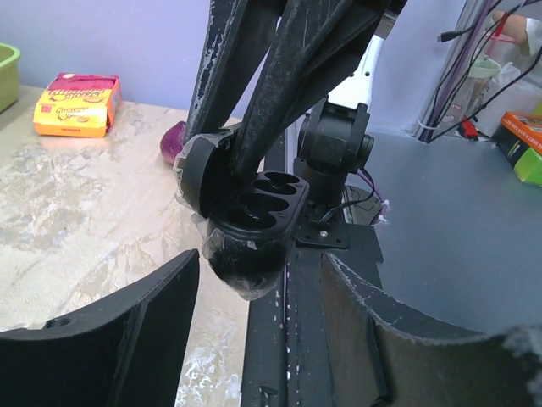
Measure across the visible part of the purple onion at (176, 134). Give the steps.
Real size ≈ 6.2 cm
Opposite edges: (164, 157), (184, 121)
Size in the image = √((184 − 164)² + (157 − 121)²) = 41 px
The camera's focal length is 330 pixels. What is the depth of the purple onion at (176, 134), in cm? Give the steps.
Depth = focal length × real size ÷ size in the image = 330 × 6.2 ÷ 41 = 49.9 cm
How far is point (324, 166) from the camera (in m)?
0.42
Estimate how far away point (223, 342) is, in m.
0.31
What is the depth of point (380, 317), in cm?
7.8
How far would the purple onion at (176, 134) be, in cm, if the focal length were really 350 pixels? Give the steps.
Depth = focal length × real size ÷ size in the image = 350 × 6.2 ÷ 41 = 52.9 cm
